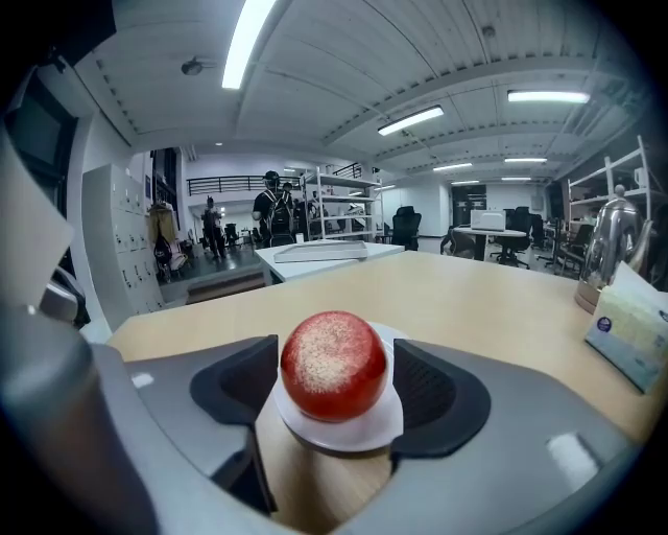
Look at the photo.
So how far away from us is the apple @ column 334, row 367 in this picture?
Options: 0.13m | 0.25m | 0.07m | 0.47m
0.07m
What's the z-distance of pixel column 382, row 306 from the camera?
Options: 0.56m | 0.26m | 0.12m
0.26m
Give me the range from the camera to pixel column 471, row 302.
Options: 0.22m | 1.05m | 0.48m | 0.10m
0.22m
From this vantage point, how far off is pixel column 320, row 322?
Options: 0.04m | 0.09m
0.09m
Estimate depth: pixel column 418, row 209.
Options: 21.48m | 10.43m | 2.46m | 5.07m
5.07m
For this photo, is pixel column 454, row 212 or pixel column 405, row 215 closer to the camera?
Options: pixel column 454, row 212 | pixel column 405, row 215
pixel column 405, row 215
Looking at this photo, what's the depth of pixel column 405, row 224?
Options: 9.73m | 19.55m | 2.41m | 4.84m
2.41m
How far would I have to move to get from pixel column 320, row 322 to pixel column 405, row 215 in a straight line?
Options: 2.75m | 1.31m
2.75m
